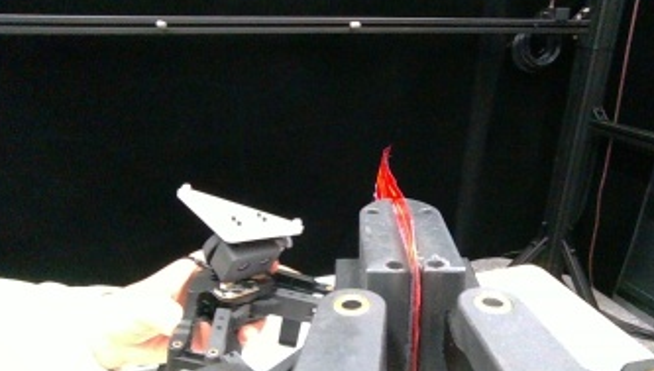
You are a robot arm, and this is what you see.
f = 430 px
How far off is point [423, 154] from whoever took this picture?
around 137.8 cm
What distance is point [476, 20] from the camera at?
around 116.8 cm
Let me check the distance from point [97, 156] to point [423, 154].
around 93.8 cm
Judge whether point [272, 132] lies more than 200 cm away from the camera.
no
